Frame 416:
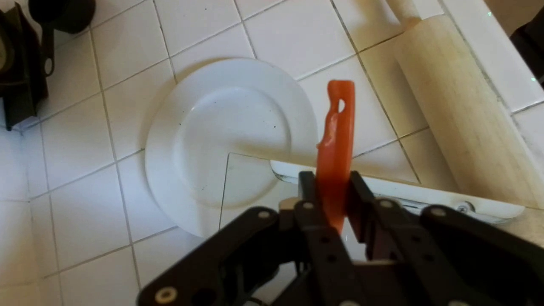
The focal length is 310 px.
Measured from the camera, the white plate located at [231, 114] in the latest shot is 377 mm away.
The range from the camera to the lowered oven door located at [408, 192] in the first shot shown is 244 mm.
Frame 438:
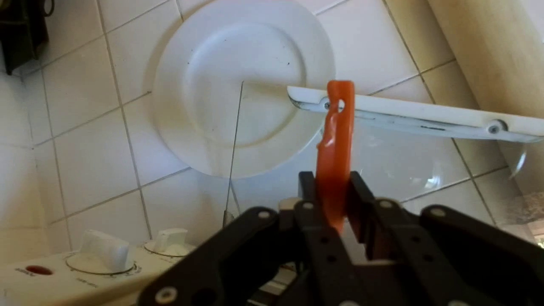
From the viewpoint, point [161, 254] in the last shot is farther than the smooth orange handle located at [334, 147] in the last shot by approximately 104 mm.
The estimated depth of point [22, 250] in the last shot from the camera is 370 mm.
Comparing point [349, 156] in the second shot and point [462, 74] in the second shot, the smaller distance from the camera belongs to point [349, 156] in the second shot.
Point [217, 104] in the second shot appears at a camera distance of 355 mm.
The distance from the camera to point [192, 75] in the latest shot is 366 mm.
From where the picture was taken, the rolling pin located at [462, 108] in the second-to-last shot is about 265 mm away.
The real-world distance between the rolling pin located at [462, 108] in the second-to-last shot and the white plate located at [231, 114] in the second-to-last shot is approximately 238 mm.
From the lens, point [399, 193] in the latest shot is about 298 mm away.
